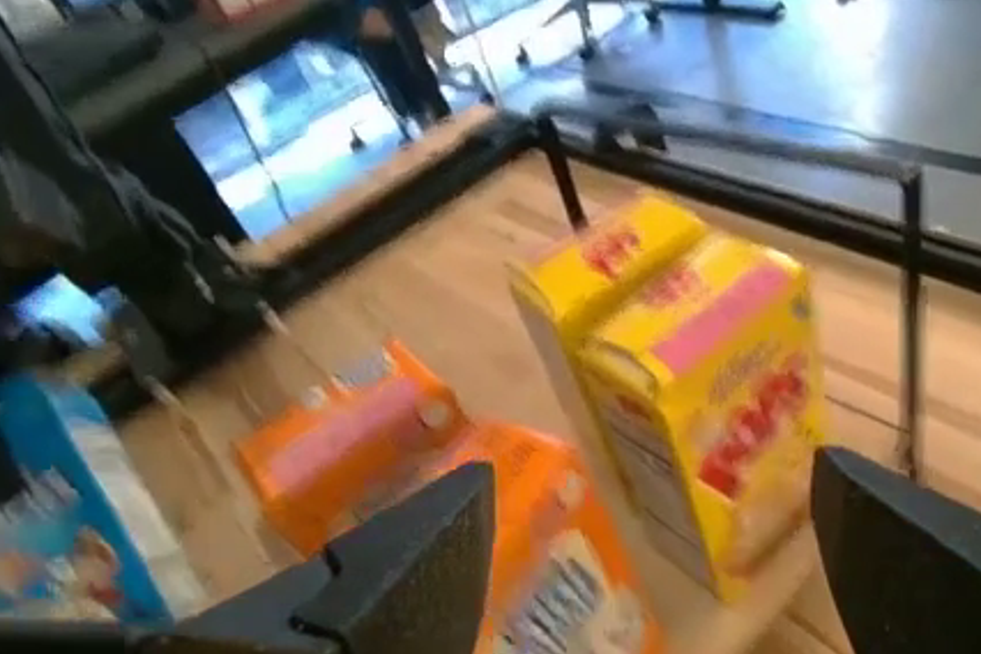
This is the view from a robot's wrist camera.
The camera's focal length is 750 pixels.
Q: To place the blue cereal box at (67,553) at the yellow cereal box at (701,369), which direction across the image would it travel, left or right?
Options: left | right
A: right
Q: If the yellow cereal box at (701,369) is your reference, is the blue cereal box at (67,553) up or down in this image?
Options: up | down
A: down
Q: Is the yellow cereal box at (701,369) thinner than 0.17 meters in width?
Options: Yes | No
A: Yes
